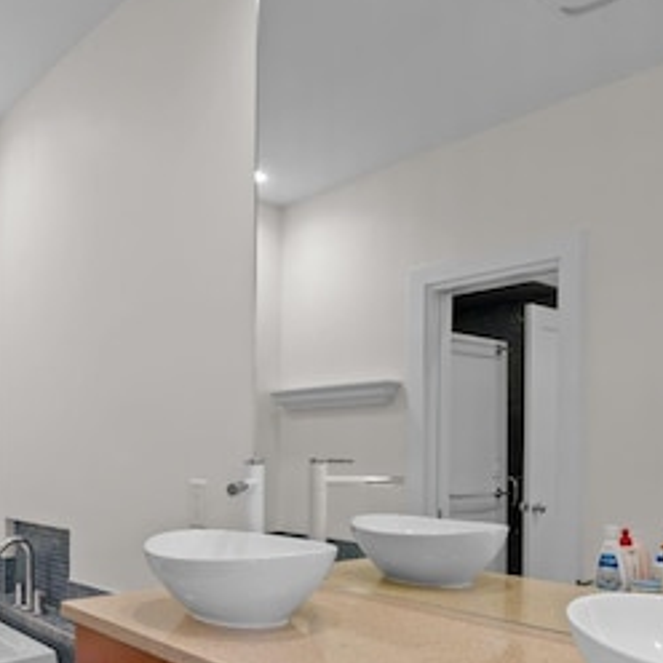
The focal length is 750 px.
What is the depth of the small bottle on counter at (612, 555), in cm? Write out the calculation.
Opposite edges: (610, 527), (610, 591)
Real size ≈ 11.3 cm
Size in the image = 591 − 527 = 64 px
Distance = focal length × real size / size in the image = 750 × 11.3 / 64 = 132.4 cm
